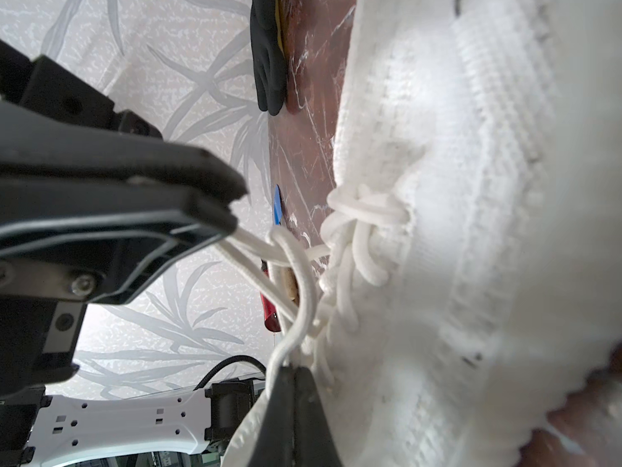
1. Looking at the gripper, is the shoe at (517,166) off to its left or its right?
Should be right.
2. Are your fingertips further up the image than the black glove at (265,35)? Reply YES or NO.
NO.
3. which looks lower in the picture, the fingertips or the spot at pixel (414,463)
The spot at pixel (414,463) is lower in the picture.
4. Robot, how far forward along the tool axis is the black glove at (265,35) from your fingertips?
Estimated 354 millimeters.
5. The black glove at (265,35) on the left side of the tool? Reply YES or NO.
YES
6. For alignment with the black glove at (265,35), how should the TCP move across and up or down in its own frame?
You'd move 27 millimeters to the left and 118 millimeters up.
